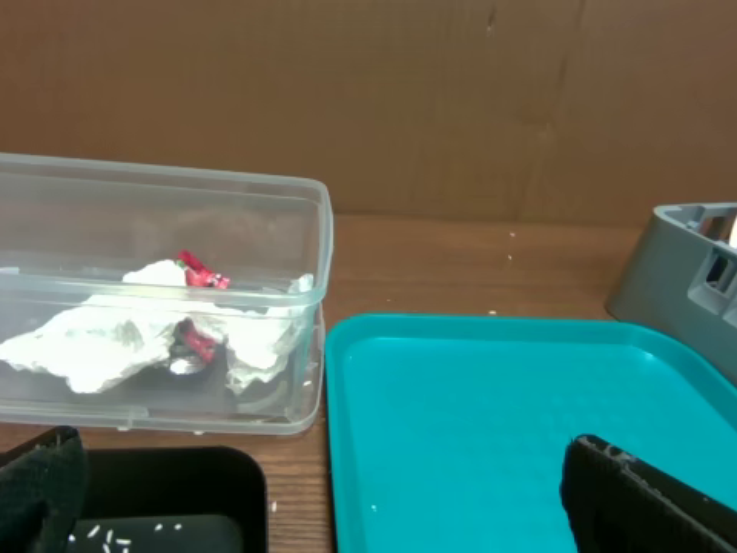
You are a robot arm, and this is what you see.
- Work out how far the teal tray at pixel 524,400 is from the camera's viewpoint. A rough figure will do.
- 14 inches
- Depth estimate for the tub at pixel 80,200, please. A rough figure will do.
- 16 inches
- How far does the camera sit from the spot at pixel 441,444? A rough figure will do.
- 12 inches
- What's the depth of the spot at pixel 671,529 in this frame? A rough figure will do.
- 3 inches
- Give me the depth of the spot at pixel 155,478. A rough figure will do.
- 9 inches
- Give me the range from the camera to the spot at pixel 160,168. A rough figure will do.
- 15 inches
